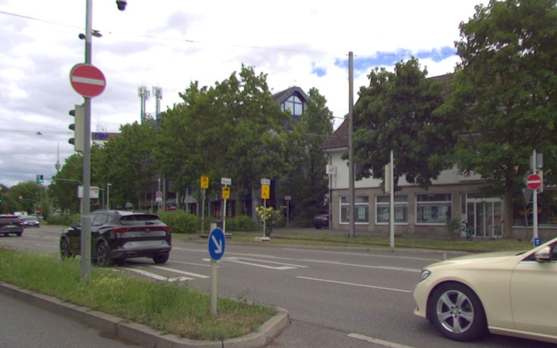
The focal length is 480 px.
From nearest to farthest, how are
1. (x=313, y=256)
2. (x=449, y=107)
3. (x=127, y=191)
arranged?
(x=313, y=256), (x=449, y=107), (x=127, y=191)

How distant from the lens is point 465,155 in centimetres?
2101

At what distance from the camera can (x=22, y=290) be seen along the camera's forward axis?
890cm

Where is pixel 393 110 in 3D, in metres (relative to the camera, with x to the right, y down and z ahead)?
(6.00, -3.22, 24.87)

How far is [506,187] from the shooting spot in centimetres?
2148

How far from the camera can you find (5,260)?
12734 mm

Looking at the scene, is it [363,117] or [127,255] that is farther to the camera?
[363,117]

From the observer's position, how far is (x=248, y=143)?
3791cm

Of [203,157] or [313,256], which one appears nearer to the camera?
[313,256]

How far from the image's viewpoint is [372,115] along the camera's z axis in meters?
25.0

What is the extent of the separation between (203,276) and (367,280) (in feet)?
12.7

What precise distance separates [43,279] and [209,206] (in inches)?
1940

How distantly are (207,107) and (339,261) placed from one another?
28.9 m

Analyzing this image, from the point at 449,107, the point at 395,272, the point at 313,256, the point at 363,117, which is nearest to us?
the point at 395,272

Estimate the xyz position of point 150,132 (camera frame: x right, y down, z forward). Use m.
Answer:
(-17.47, -5.44, 69.84)

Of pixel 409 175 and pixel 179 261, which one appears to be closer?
pixel 179 261

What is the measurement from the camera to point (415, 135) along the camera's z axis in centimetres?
2893

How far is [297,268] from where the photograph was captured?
42.9ft

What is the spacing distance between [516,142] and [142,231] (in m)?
15.9

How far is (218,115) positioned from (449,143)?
25.4m

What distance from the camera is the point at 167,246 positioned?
12649 mm

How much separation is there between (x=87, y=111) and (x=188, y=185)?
41796 millimetres

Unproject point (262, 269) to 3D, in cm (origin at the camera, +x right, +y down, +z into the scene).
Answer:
(-39, 245, 1277)
